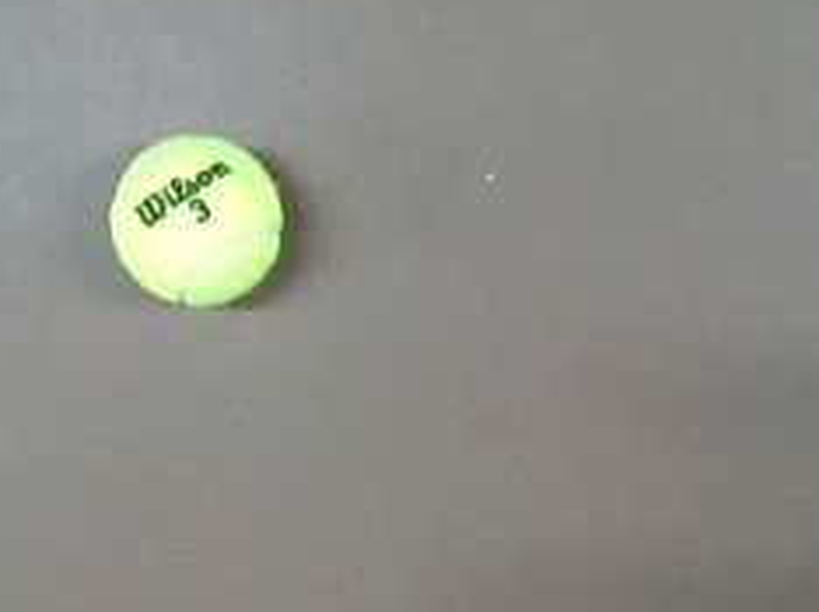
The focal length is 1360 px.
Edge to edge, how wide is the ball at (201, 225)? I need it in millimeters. 70 millimeters
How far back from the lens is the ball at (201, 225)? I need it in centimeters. 52.9 centimeters
